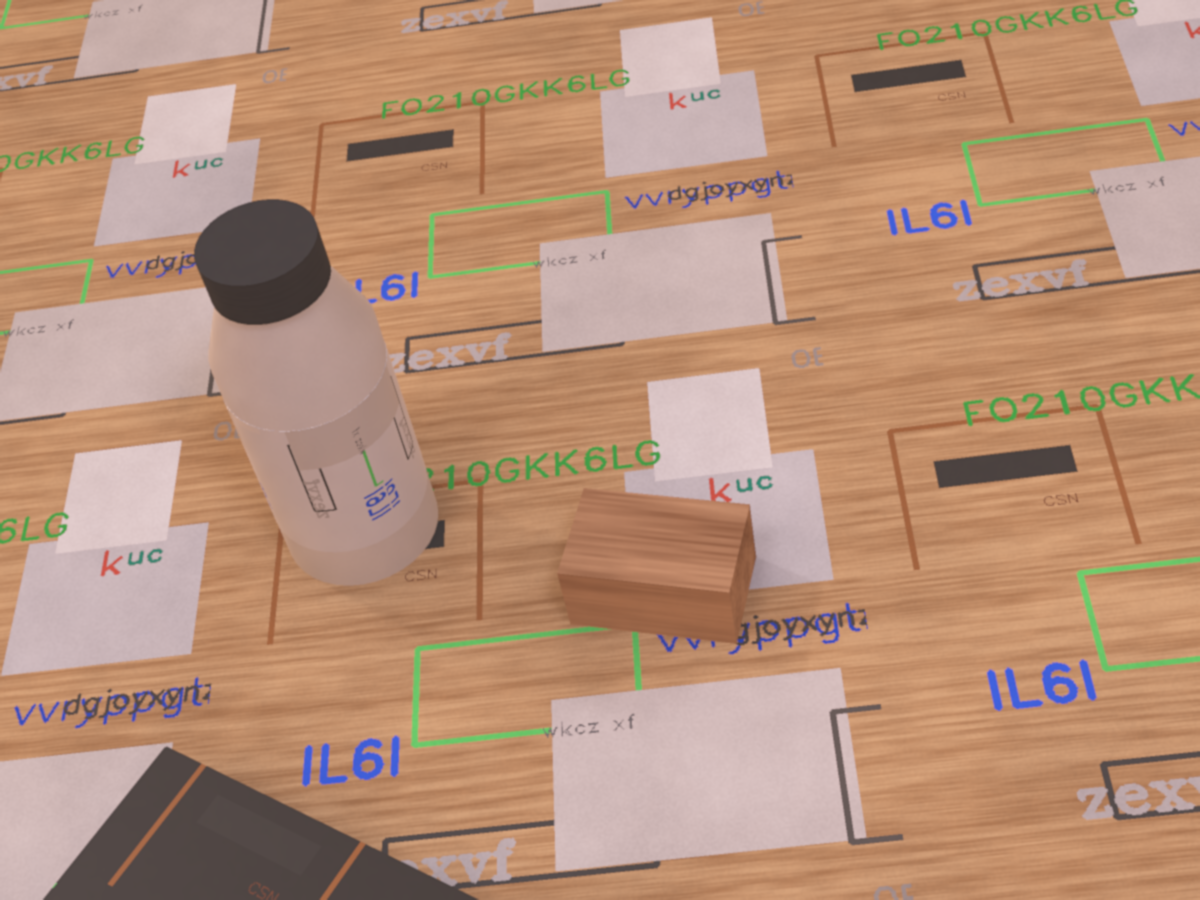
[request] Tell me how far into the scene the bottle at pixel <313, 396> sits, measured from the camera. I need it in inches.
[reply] 17.3
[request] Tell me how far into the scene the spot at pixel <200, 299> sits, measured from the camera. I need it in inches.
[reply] 22.9
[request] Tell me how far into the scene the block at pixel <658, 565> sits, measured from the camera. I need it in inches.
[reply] 18.0
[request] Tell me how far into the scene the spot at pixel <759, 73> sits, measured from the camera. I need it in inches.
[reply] 24.3
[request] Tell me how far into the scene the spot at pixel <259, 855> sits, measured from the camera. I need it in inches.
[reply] 16.5
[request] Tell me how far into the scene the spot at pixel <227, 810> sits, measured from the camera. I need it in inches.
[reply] 16.9
